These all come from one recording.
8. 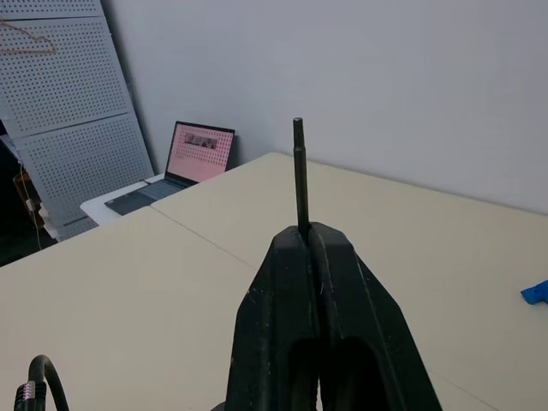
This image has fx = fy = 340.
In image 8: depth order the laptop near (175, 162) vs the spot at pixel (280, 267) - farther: laptop near (175, 162)
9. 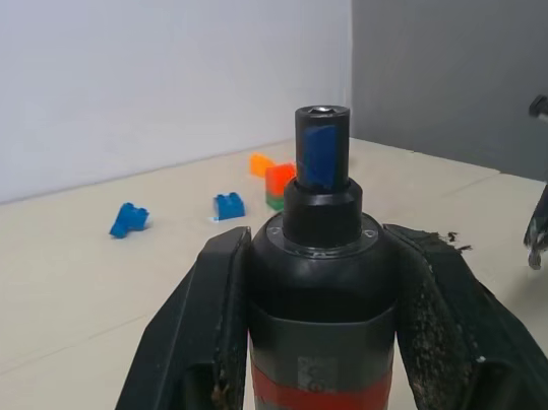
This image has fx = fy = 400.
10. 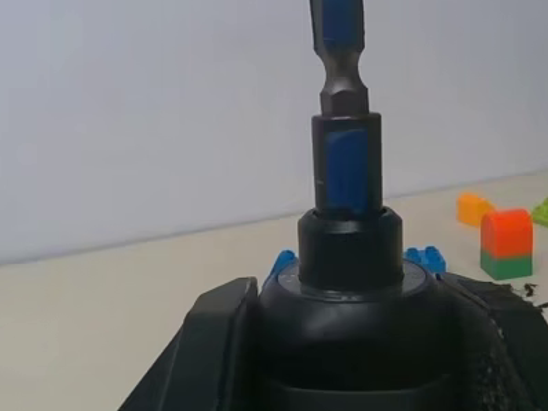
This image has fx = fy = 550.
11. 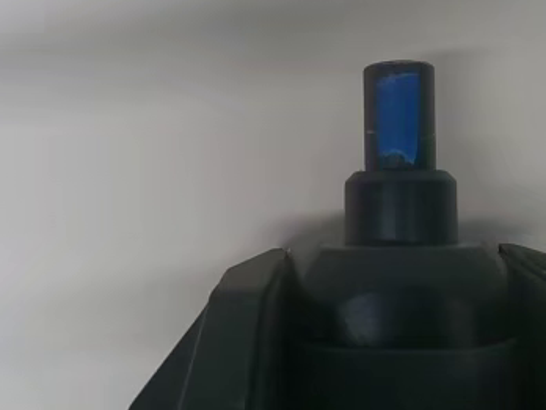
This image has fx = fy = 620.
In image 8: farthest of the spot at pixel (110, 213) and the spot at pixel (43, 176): spot at pixel (43, 176)
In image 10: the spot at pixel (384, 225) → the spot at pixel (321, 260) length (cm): 1.1
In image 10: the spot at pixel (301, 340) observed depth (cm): 7.8
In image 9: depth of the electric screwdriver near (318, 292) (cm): 7.7
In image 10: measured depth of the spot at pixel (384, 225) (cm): 8.1
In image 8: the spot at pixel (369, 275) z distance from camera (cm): 7.1
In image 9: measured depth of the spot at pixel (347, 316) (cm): 7.7
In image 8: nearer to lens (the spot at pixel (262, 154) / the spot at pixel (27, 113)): spot at pixel (262, 154)
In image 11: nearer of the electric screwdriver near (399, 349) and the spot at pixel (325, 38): electric screwdriver near (399, 349)
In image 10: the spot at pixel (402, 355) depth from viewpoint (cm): 7.5
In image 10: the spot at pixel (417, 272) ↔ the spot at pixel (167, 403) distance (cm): 4.5
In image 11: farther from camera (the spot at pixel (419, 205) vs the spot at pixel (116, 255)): spot at pixel (116, 255)
